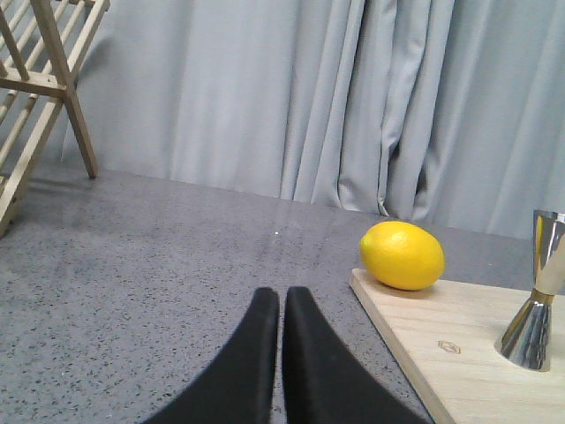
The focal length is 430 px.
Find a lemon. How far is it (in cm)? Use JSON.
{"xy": [403, 256], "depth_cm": 39.7}
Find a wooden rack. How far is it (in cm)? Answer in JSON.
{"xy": [54, 81], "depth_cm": 49.9}
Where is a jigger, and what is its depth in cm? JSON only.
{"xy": [524, 342], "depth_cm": 33.6}
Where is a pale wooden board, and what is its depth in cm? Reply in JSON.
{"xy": [473, 386], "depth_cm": 29.5}
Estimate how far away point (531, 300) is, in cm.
34.0
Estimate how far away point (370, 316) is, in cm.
39.3
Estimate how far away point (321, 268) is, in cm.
49.7
